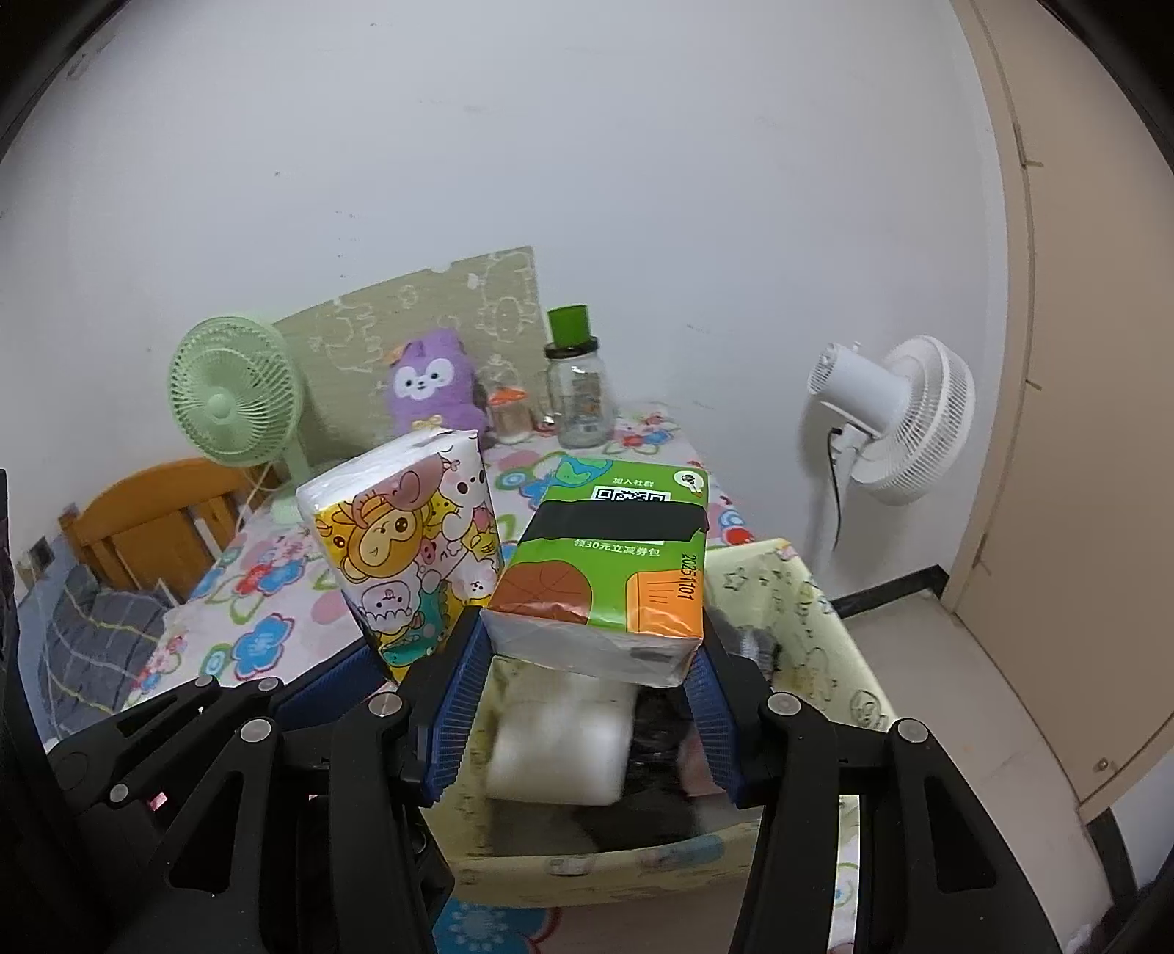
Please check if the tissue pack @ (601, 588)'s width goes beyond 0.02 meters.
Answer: Yes.
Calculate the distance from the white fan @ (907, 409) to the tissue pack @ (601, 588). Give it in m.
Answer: 0.675
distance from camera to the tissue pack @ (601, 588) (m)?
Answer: 0.107
